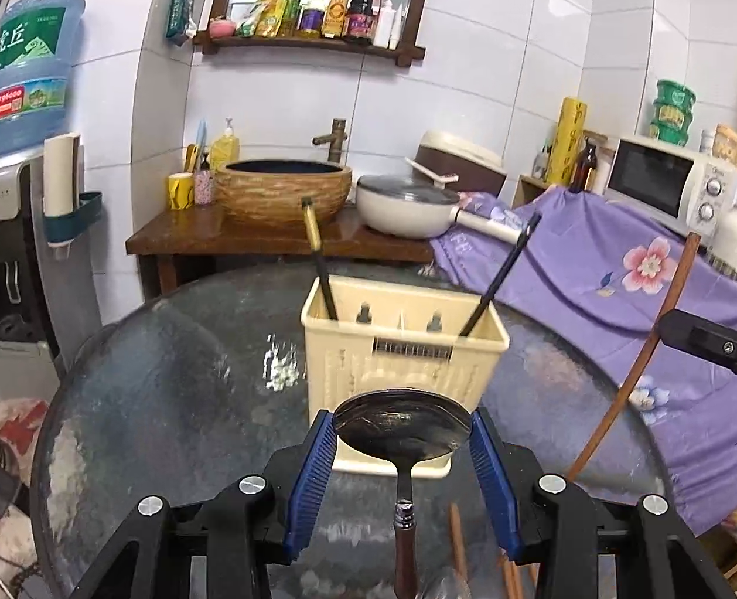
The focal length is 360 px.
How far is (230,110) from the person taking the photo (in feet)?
3.438

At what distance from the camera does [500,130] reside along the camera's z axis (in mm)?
1223

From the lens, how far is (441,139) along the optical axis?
1.031 meters

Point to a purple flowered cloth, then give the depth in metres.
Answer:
[640,293], 0.694 metres

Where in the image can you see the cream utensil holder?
[405, 349]

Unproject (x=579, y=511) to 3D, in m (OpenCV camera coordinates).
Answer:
(0.045, 0.046, 0.058)

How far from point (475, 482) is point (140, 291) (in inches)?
38.22

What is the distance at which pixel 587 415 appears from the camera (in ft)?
1.294

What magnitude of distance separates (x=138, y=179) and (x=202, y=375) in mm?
707

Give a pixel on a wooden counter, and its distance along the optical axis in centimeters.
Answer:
(265, 234), 84.5 centimeters

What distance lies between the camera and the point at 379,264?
2.993 feet

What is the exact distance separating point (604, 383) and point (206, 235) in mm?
887

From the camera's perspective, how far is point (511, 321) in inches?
23.88

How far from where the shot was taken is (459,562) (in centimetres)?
22.1

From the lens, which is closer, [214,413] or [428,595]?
[428,595]

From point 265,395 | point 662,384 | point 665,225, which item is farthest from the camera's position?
point 665,225

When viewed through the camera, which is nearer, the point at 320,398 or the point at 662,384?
the point at 320,398

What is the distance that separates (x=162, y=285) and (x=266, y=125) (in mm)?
635

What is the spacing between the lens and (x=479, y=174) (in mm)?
1044

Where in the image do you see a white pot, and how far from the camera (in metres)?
[405, 205], 0.855 metres

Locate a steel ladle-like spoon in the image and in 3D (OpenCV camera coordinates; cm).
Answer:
(402,425), at (1.1, 4.2, 11.4)

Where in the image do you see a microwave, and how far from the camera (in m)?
[669,187], 0.712 m

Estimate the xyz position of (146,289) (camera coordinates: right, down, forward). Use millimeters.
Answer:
(-642, -40, 897)
